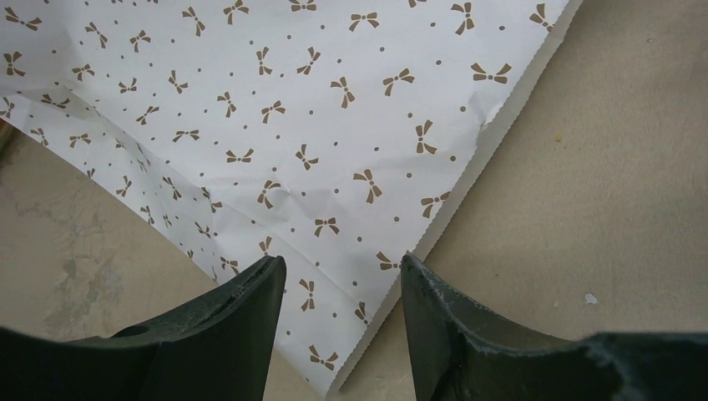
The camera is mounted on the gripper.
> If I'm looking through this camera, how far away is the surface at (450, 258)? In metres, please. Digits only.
0.210
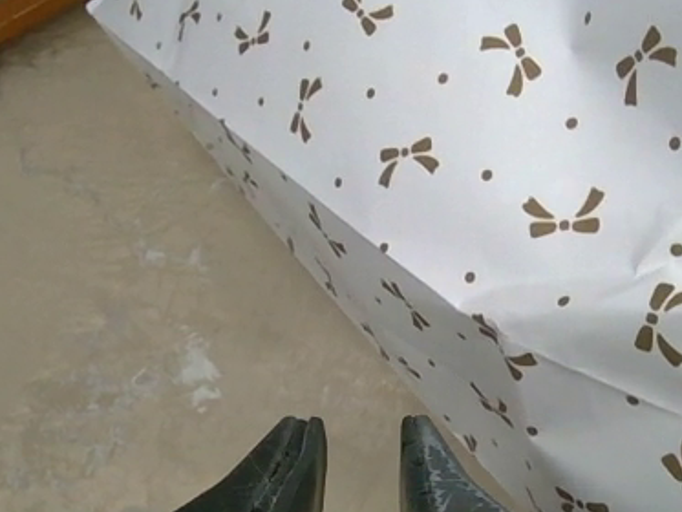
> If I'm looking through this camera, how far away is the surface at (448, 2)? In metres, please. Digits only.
0.202
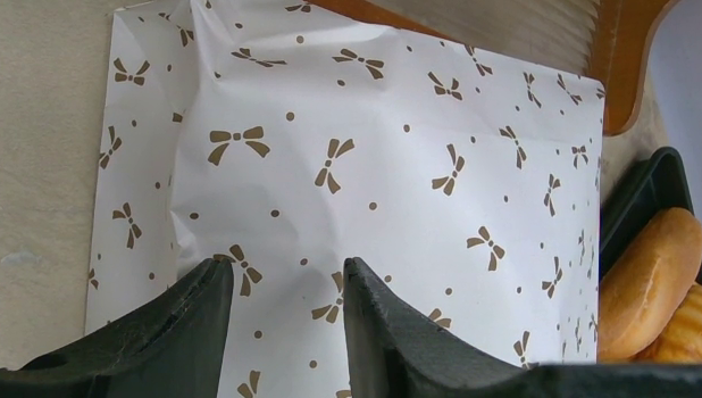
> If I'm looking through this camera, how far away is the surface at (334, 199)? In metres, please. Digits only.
0.150
